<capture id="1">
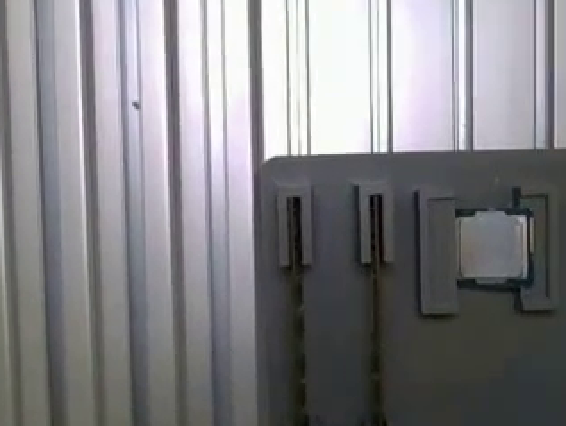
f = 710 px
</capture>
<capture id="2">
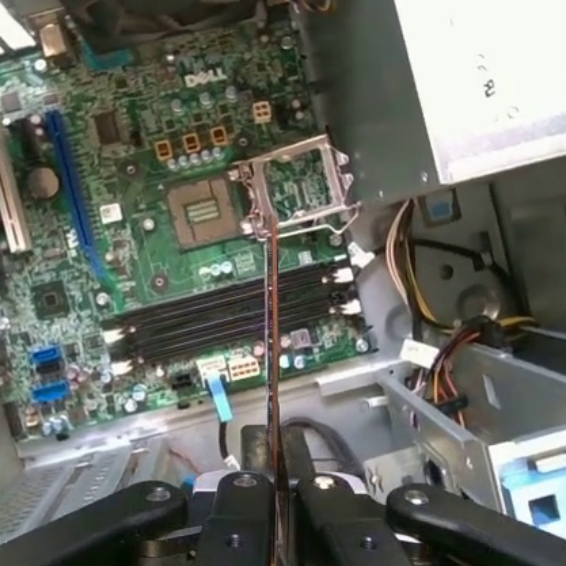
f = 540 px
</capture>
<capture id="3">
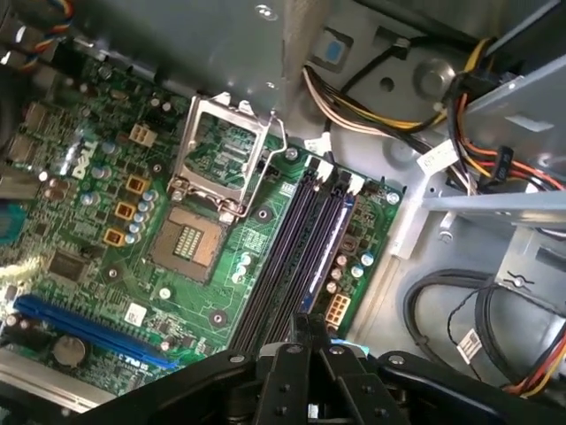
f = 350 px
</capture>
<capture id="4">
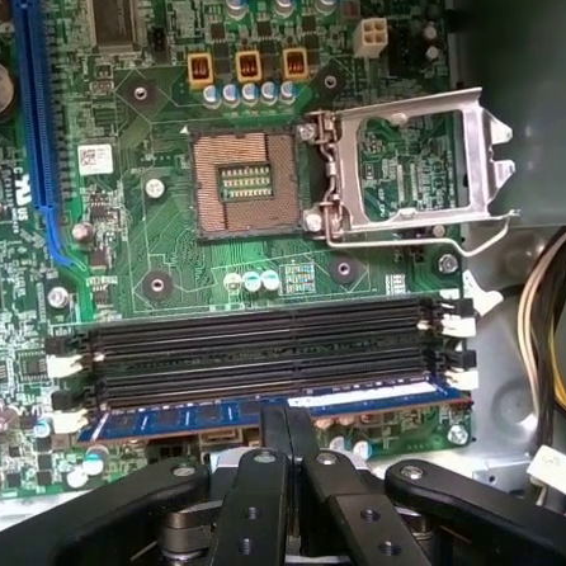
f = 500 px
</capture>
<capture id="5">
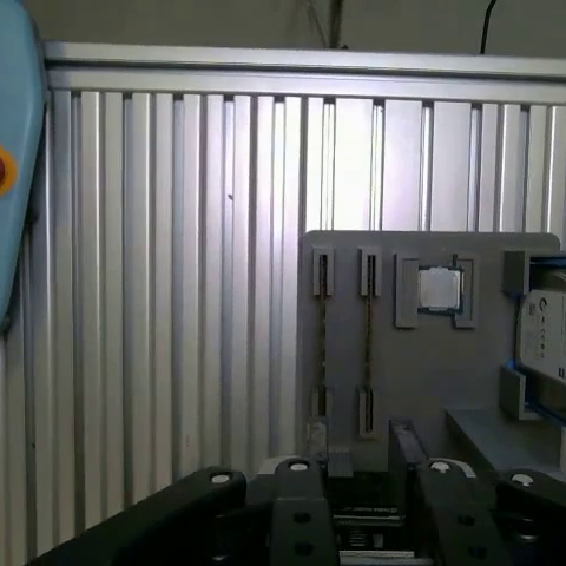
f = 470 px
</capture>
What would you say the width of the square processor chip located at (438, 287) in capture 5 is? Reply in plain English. The square processor chip located at (438, 287) in capture 5 is approximately 0.033 m in width.
